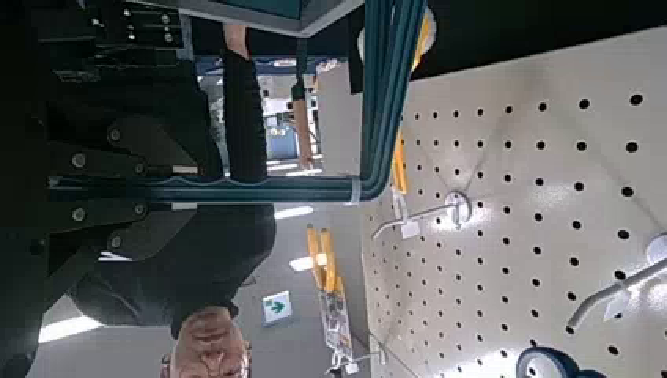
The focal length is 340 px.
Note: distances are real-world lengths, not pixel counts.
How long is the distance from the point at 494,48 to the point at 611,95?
10.9 cm

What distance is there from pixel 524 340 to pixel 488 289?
5.2 cm

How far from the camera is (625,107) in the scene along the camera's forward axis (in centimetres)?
21.0

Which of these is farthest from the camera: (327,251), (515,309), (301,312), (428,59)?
(301,312)

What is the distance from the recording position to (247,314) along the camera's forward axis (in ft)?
10.585

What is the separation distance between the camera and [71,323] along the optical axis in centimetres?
278.1

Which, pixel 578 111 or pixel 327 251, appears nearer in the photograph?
pixel 578 111

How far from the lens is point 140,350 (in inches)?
109.45

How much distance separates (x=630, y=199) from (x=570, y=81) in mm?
88

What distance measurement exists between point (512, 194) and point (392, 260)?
221 millimetres

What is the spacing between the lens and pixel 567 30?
9.55 inches

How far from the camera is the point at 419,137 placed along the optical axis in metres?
0.385

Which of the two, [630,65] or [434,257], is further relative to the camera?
[434,257]

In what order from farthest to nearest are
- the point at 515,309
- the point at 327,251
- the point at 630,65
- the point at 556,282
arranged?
the point at 327,251
the point at 515,309
the point at 556,282
the point at 630,65

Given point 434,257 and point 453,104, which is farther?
point 434,257

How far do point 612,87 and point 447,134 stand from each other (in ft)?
0.477

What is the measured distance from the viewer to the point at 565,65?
0.237 meters

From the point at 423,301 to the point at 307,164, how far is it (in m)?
0.231

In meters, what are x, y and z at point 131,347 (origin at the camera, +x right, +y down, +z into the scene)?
(-1.676, 1.268, 2.777)

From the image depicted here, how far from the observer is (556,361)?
187mm

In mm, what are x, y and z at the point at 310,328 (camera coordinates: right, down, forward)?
(-240, 1300, 3267)

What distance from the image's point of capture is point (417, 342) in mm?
457

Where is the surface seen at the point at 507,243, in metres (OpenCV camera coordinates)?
(0.154, 0.045, 0.305)
